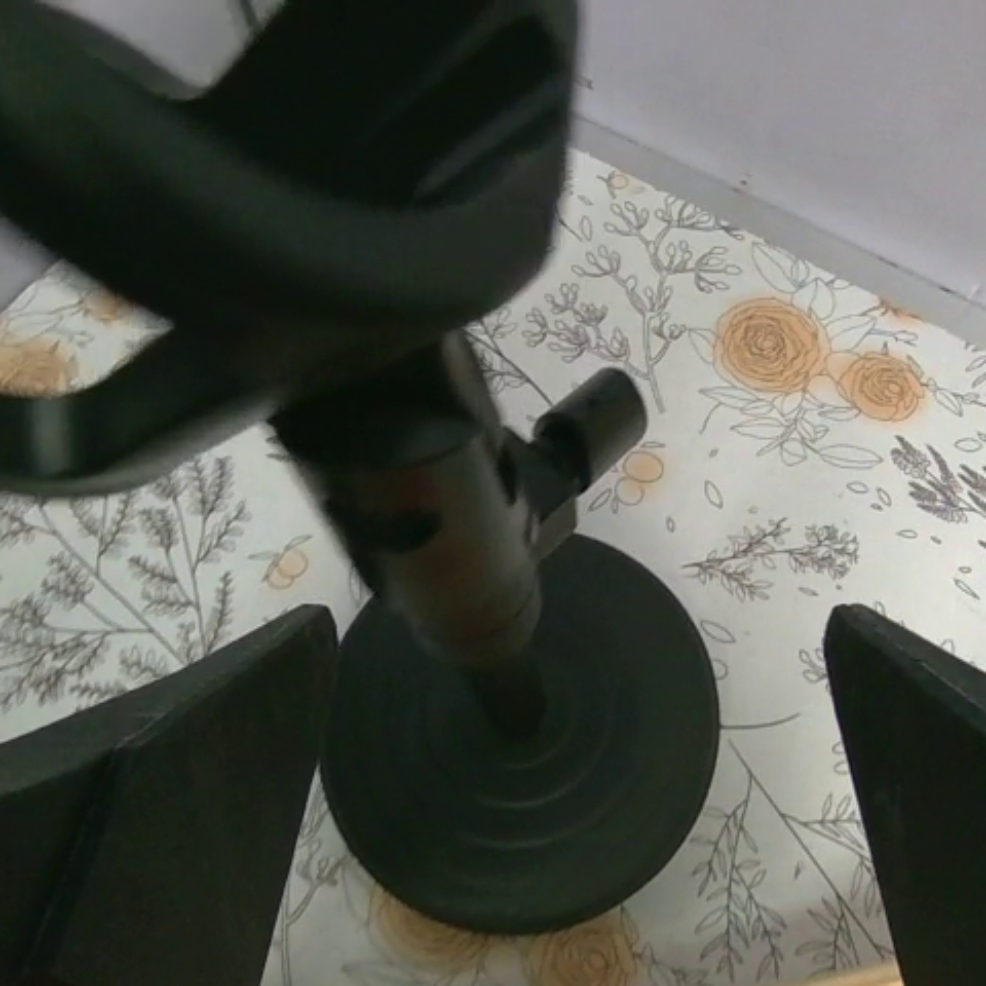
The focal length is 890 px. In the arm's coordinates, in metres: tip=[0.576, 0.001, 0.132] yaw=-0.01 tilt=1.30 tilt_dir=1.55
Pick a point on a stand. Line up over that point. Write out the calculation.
Stand: at (586, 804)
Going straight down, the gripper lands at: (577, 722)
Gap right in the picture ≈ 0.003 m
Gap up in the picture ≈ -0.021 m
Picture right, in the arm's axes = (cos(yaw), sin(yaw)) = (cos(-0.01), sin(-0.01)) = (1.000, -0.010)
Picture up, in the arm's axes = (-sin(yaw), cos(yaw)) = (0.010, 1.000)
Move = gap right · picture right + gap up · picture up = 0.003 · (1.000, -0.010) + (-0.021) · (0.010, 1.000) = (0.003, -0.021) m
Goal = tip + move = (0.576, 0.001) + (0.003, -0.021) = (0.579, -0.020) m
Distance to move = √(0.003² + (-0.021)²) = 0.021 m
Lined up already (within 0.02 m)? 0.021 ≥ 0.02, so no
